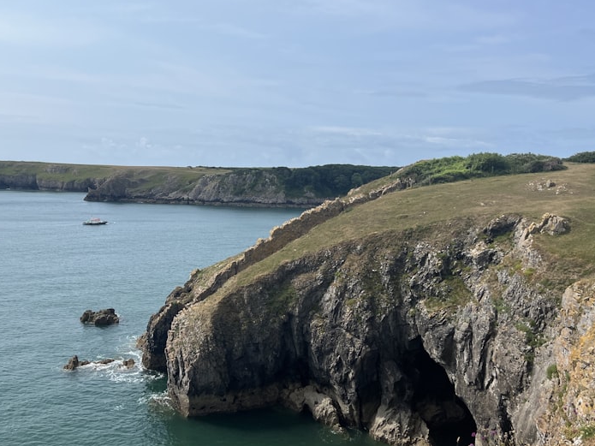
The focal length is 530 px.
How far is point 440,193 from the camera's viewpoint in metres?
63.5

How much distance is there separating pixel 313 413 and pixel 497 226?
72.9ft

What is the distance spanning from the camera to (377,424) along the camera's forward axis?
139ft

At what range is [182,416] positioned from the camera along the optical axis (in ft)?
148

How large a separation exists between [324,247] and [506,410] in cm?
2143

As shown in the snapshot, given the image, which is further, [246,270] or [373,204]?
[373,204]

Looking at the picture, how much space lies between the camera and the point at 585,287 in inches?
1274

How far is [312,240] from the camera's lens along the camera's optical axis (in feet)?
181

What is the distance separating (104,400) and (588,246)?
40884mm

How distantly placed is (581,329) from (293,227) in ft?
113

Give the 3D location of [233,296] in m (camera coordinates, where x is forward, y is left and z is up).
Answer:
(49.25, 6.03, -6.89)

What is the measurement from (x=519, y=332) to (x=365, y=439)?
14.4 m

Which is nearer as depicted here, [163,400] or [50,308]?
[163,400]

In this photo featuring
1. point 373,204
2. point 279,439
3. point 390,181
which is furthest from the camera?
point 390,181

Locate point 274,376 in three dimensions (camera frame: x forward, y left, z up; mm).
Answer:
(48589, 2173, -14001)

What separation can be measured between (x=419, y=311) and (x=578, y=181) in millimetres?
33956

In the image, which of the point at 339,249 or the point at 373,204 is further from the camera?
the point at 373,204

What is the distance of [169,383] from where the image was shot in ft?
158

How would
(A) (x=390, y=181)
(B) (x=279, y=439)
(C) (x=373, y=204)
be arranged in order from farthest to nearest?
(A) (x=390, y=181) > (C) (x=373, y=204) > (B) (x=279, y=439)

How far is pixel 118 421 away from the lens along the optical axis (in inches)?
1694

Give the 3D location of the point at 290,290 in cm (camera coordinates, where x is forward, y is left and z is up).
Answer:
(4944, 70, -630)

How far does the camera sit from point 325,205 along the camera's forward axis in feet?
209

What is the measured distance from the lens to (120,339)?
6280 centimetres
